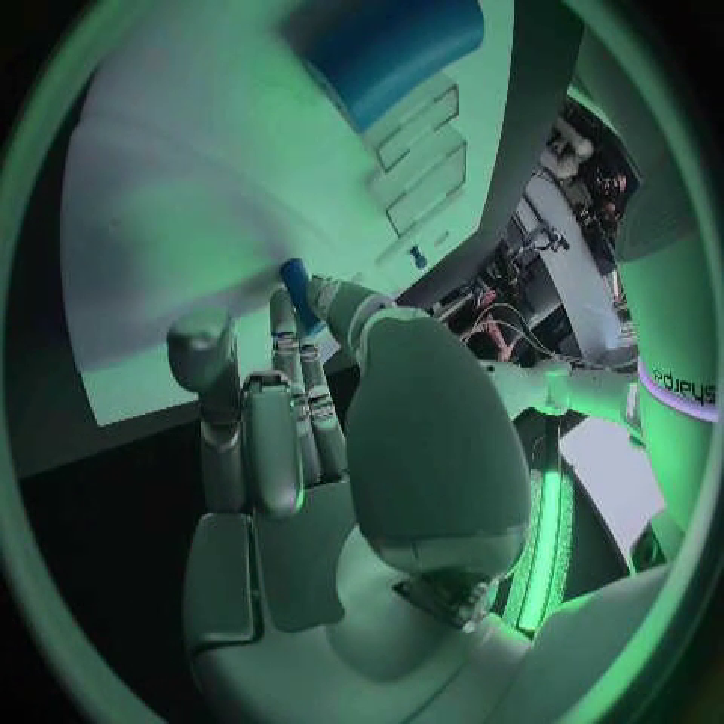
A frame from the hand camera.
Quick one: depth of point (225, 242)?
3.3 inches.
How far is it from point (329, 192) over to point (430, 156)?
2.6 inches.
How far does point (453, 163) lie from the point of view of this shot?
4.1 inches.
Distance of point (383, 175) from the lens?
4.0 inches.
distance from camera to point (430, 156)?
3.8 inches.
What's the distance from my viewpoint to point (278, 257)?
4.7 inches.
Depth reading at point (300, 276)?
4.6 inches.
